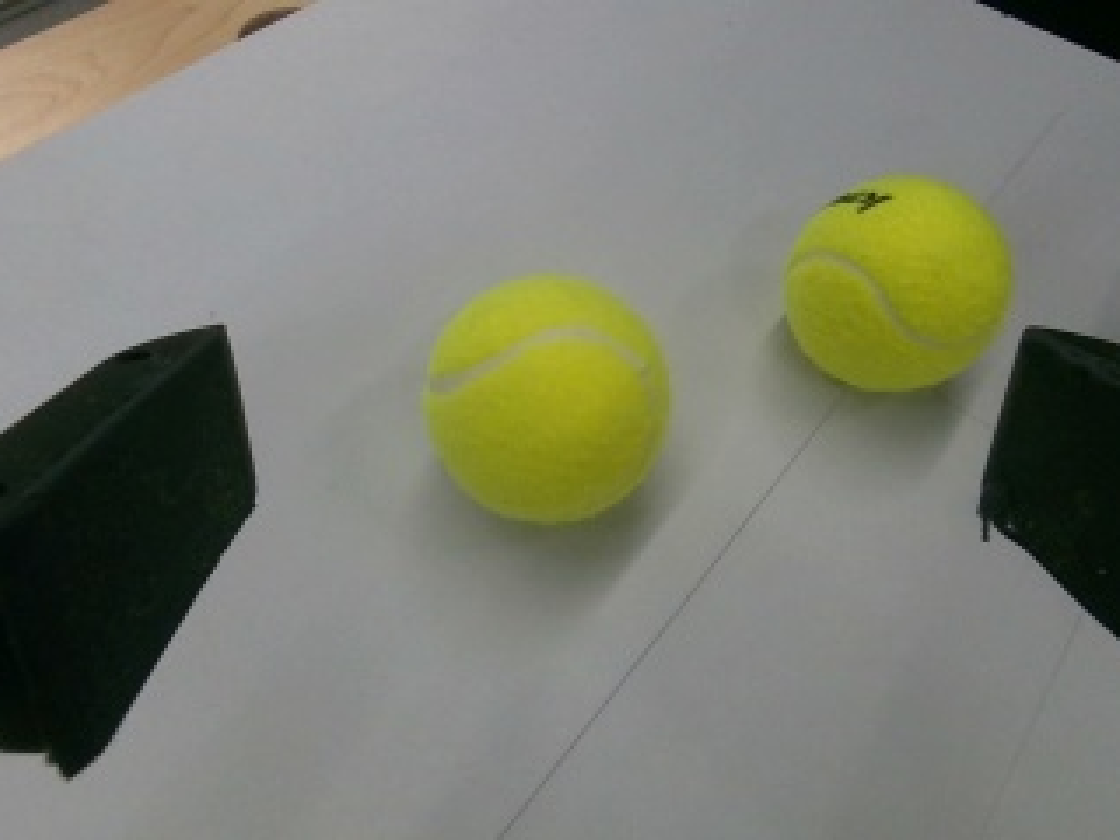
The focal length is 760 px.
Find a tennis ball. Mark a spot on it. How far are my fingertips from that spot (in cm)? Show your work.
Where the fingertips would meet: pixel (603, 387), depth ≈ 10.8 cm
Tennis ball: pixel (547, 376), depth ≈ 17.9 cm
Forward = object depth - fingertip depth = 17.9 - 10.8 = 7.1 cm
Right of the fingertips ≈ -1.0 cm
Down from the fingertips ≈ -0.6 cm
Total distance = sqrt(forward^2 + right^2 + down^2) = sqrt(7.1^2 + (-1.0)^2 + (-0.6)^2) = 7.2 cm
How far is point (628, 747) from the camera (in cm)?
19.5
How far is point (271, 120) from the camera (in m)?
0.312
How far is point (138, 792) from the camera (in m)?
0.181
